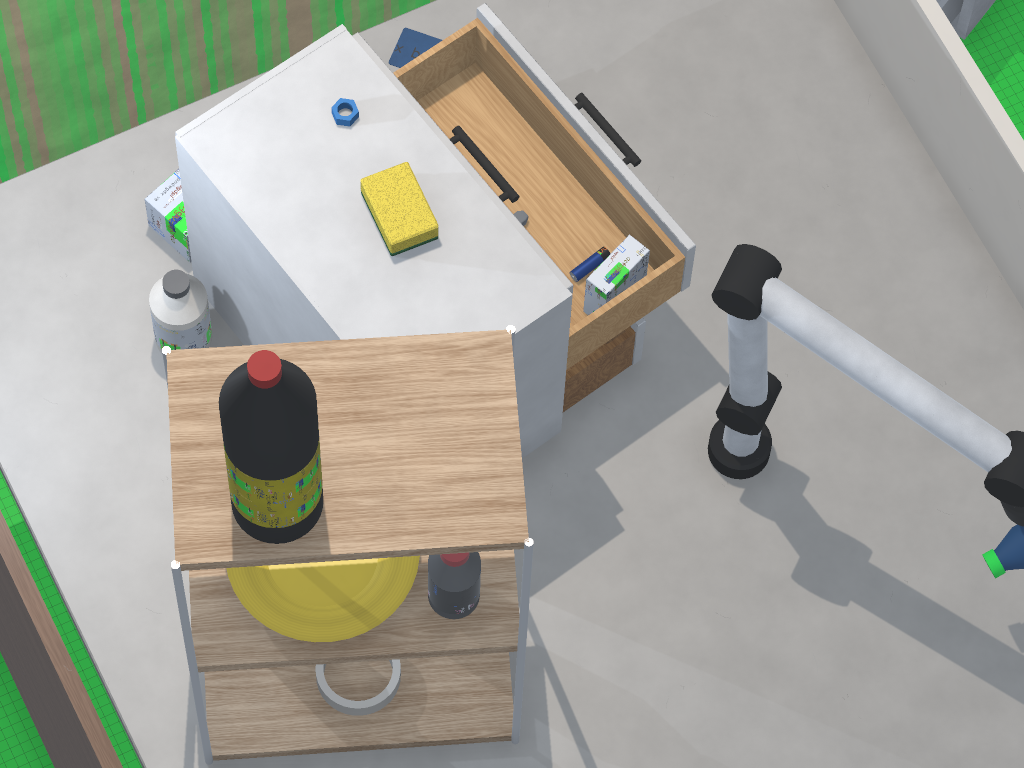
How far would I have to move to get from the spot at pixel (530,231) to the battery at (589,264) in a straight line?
0.08 m
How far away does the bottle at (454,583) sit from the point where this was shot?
3.65 m
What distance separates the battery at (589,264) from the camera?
4.08 m
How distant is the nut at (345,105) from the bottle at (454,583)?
0.57 m
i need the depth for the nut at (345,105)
3.90 m
